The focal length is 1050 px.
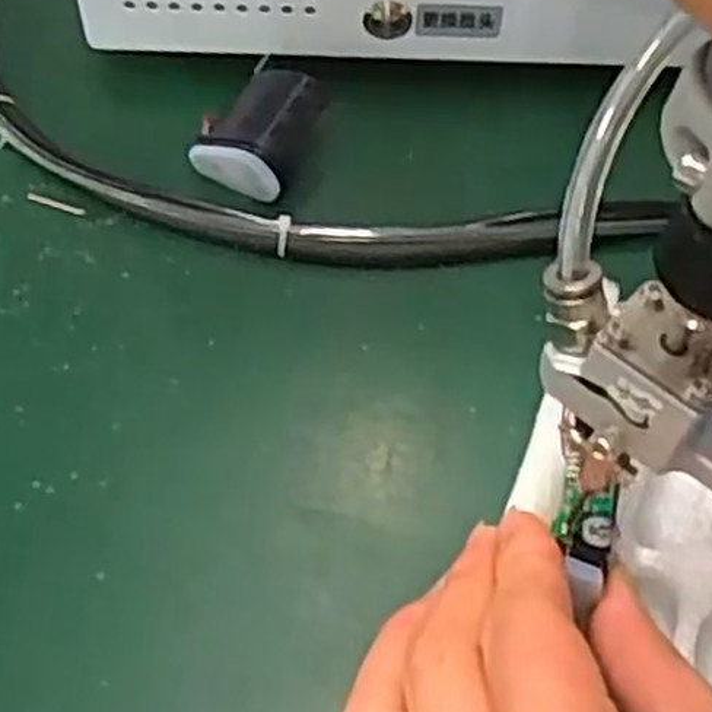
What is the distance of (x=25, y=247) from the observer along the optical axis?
1.152ft

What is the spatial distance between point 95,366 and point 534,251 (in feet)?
0.482

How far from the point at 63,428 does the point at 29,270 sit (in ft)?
0.201

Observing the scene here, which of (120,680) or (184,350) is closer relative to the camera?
(120,680)

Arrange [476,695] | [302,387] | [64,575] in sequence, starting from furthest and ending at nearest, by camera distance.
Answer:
1. [302,387]
2. [64,575]
3. [476,695]

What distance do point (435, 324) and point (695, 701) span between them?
137mm

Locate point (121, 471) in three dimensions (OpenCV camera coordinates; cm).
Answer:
(-6.8, 3.3, 31.1)

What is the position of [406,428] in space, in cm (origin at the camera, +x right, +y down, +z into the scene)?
(1.5, 2.1, 32.2)

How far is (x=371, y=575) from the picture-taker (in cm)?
29.8

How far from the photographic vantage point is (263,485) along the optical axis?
0.310m

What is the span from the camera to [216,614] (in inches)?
11.46

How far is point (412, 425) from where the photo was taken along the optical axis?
322mm

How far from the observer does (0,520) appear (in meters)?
0.303

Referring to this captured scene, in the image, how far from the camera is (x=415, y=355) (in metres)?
0.335

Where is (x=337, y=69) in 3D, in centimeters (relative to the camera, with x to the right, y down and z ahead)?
(-0.7, -10.8, 38.5)

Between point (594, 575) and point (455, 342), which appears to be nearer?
point (594, 575)

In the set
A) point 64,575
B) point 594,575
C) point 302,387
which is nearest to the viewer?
point 594,575

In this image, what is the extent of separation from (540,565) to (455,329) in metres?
0.107

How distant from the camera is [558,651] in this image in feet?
0.724

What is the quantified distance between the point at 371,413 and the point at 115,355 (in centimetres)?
8.2

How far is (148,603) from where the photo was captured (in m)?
0.292

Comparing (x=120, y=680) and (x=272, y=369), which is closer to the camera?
(x=120, y=680)

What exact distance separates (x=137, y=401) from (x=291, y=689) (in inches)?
3.74
